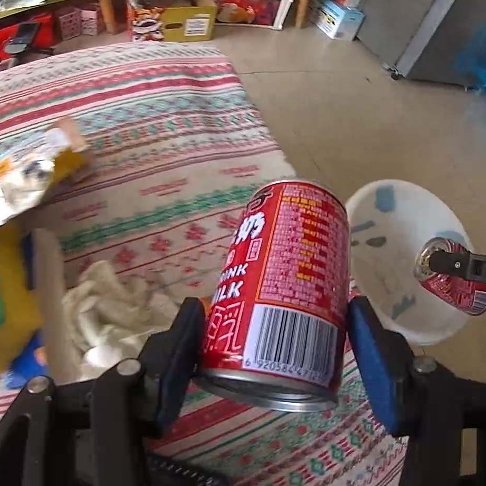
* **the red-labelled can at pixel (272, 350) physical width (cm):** 4.4
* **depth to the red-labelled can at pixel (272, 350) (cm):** 8.4
